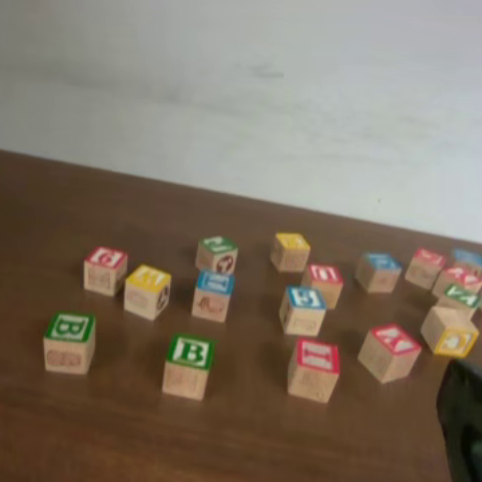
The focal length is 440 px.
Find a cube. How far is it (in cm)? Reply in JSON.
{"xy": [390, 350], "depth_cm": 33.3}
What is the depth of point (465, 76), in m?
0.506
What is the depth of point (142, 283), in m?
0.368
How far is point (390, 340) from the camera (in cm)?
34.2
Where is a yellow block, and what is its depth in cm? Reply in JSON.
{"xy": [149, 279], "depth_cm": 37.3}
